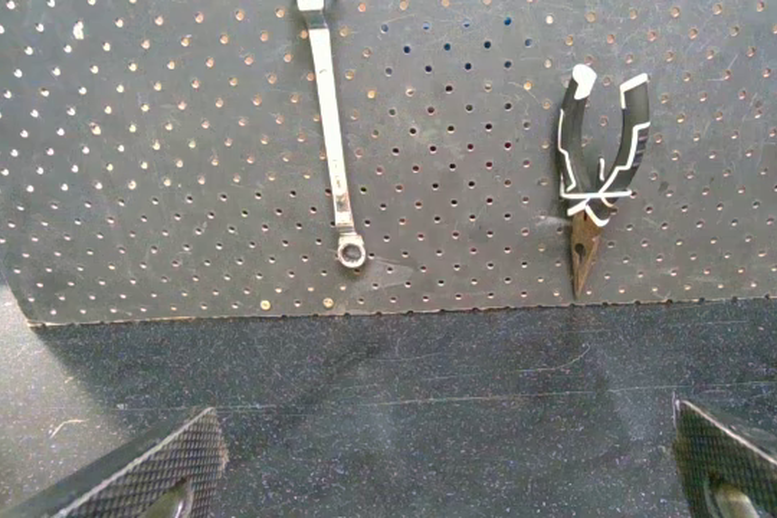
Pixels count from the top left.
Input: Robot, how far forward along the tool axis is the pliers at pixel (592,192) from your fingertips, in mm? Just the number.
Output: 251
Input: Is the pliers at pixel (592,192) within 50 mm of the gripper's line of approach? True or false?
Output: False
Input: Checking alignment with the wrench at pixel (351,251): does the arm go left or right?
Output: left
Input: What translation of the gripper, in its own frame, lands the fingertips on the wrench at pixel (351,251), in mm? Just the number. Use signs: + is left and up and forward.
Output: (+81, -80, +248)
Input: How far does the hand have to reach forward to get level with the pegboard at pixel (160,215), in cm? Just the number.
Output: 24.3
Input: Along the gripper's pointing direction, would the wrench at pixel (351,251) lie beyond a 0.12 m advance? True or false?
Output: True
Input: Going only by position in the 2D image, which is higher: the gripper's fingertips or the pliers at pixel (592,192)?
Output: The pliers at pixel (592,192)
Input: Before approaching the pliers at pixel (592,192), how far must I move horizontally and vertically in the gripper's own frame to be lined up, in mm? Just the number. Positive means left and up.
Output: (-94, -29)
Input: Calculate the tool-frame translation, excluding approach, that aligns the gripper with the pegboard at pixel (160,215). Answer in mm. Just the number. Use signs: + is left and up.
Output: (+224, -51)
